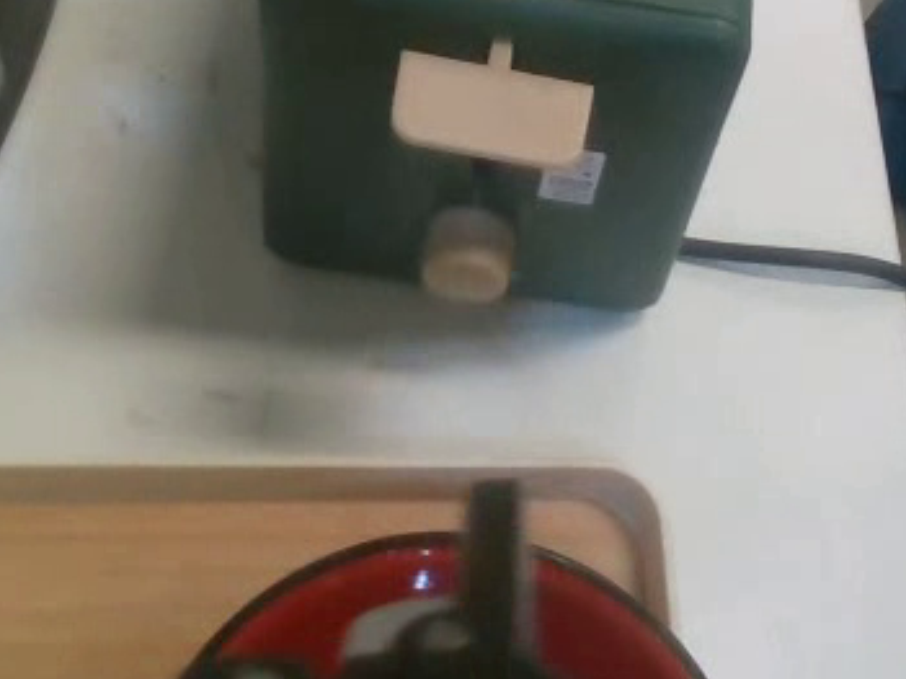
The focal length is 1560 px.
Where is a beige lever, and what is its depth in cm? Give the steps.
Pixel: (496, 114)
Edge pixels: (399, 82), (589, 119)
Apparent span = √((589 − 399)² + (119 − 82)²) = 194 px
Real span ≈ 4.9 cm
Depth = focal length × real span ÷ apparent span = 1560 × 4.9 ÷ 194 = 39.4 cm
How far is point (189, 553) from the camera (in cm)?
46.6
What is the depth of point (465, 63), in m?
0.394
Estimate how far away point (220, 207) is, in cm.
52.6
